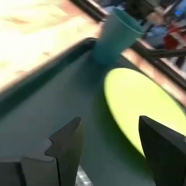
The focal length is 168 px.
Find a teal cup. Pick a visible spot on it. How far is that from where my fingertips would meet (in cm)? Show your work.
Where the fingertips would meet: at (110, 123), depth ≈ 11.0 cm
Teal cup: at (117, 31), depth ≈ 33.0 cm
Forward = object depth - fingertip depth = 33.0 - 11.0 = 22.0 cm
Right of the fingertips ≈ 3.3 cm
Down from the fingertips ≈ -14.4 cm
Total distance = √(forward² + right² + down²) = √(22.0² + 3.3² + (-14.4)²) = 26.5 cm
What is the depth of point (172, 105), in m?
0.416
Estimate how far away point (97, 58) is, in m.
0.384
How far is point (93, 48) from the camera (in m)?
0.398
